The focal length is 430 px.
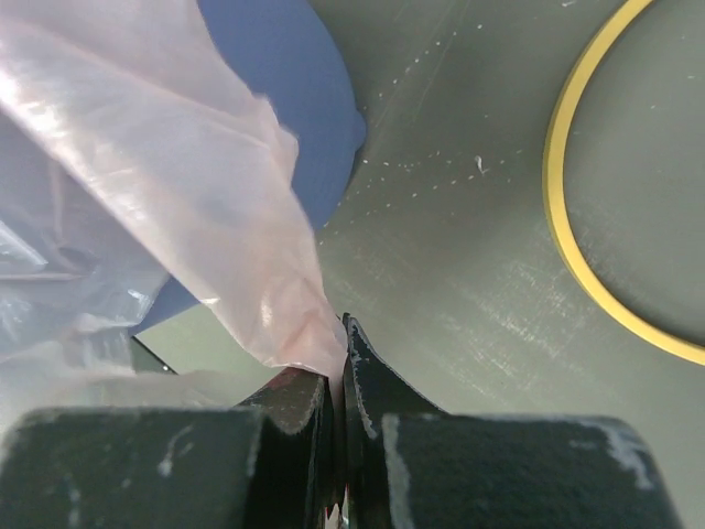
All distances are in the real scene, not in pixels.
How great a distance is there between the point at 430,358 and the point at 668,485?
0.179 metres

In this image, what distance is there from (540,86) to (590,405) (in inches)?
8.59

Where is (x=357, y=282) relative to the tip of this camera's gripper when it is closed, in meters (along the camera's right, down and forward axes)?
(0.008, -0.009, 0.192)

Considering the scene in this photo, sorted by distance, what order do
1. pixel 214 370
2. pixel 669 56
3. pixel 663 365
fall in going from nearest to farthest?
pixel 669 56 → pixel 663 365 → pixel 214 370

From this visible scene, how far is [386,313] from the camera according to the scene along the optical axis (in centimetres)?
33.7

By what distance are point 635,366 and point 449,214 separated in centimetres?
16.0

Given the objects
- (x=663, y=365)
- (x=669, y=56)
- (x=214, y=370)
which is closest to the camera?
(x=669, y=56)

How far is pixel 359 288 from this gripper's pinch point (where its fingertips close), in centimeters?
19.2

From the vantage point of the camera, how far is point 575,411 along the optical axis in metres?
0.303

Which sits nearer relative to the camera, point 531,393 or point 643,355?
point 643,355

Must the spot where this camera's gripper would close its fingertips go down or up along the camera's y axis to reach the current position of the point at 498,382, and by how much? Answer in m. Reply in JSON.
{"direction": "down", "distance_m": 0.065}

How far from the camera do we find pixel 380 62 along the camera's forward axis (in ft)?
0.996

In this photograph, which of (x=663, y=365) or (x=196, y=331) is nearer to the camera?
(x=663, y=365)

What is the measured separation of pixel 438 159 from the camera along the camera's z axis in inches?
11.92

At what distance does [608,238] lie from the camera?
0.276 metres

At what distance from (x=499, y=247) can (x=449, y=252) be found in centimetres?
3.4

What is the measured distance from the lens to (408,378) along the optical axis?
0.341m

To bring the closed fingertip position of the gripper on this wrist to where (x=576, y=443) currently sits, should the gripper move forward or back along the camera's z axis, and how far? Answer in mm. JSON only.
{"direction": "back", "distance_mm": 117}

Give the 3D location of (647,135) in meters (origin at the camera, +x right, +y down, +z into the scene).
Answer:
(0.179, -0.081, 0.259)

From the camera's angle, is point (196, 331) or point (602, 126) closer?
point (602, 126)

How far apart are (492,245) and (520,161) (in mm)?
59

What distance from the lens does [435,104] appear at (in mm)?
297

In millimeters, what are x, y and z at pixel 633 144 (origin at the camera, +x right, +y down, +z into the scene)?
(173, -76, 263)

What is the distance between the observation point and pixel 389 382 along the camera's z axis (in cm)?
9.1

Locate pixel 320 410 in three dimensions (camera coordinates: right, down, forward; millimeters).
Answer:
(-6, 25, 76)

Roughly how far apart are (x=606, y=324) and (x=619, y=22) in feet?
0.599

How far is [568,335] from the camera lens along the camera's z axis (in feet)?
0.969
